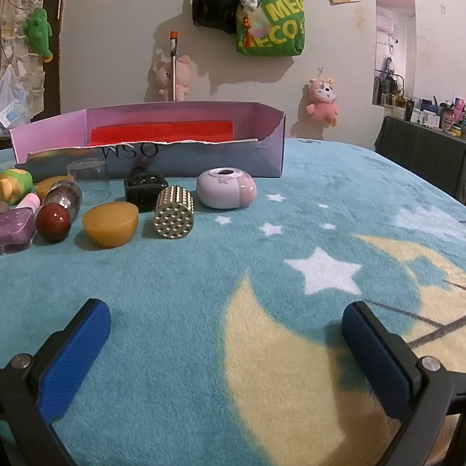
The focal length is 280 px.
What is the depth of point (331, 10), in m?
1.071
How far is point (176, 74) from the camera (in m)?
1.166
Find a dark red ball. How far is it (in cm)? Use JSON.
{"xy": [52, 219], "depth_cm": 15.7}
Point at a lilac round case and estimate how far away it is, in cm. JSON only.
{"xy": [221, 186], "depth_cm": 20.3}
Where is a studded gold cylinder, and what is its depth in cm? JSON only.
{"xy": [174, 217], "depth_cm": 16.9}
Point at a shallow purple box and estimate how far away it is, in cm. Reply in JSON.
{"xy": [186, 155], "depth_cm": 26.4}
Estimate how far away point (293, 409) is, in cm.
7.6
